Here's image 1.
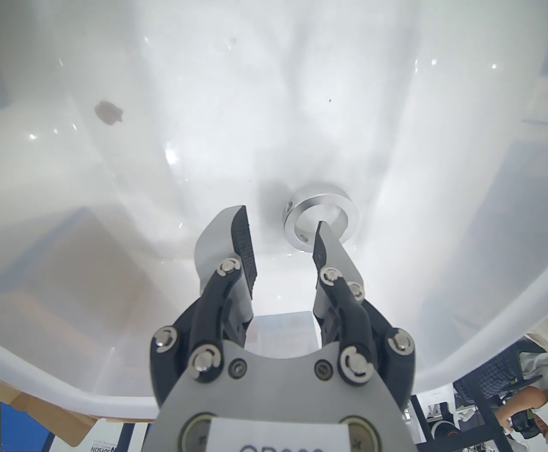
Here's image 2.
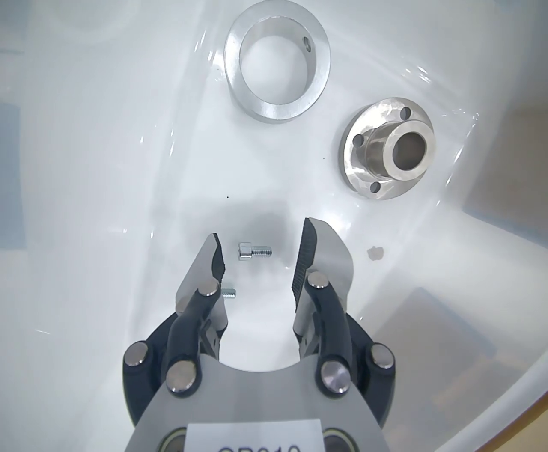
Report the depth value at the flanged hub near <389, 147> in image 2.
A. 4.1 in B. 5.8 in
A
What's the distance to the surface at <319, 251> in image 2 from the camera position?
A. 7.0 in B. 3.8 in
B
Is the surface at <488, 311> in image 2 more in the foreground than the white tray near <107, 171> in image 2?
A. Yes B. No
B
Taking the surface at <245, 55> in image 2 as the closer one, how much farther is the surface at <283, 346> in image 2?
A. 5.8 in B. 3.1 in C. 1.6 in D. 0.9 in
B
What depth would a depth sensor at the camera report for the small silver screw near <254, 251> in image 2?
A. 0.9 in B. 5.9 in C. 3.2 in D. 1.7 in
B
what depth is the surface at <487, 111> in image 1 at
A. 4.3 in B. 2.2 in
A
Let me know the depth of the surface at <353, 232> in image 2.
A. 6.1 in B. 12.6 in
A
